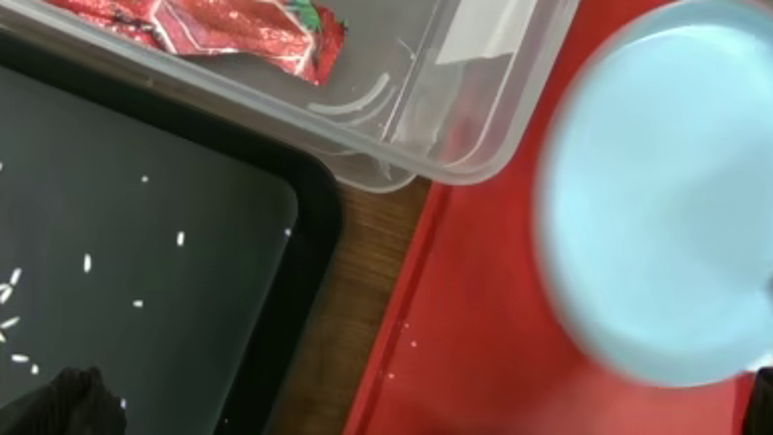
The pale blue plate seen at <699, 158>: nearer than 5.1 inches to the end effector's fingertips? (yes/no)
No.
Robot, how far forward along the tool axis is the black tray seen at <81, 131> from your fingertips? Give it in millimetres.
157
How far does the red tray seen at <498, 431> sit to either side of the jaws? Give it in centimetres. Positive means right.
3.2
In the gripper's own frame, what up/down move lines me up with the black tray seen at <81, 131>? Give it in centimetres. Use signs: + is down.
2.3
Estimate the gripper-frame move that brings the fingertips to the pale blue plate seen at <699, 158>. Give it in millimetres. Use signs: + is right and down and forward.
139, 71, 238
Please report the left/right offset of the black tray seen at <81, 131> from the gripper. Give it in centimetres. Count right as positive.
-13.3
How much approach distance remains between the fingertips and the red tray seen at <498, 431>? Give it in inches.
6.2
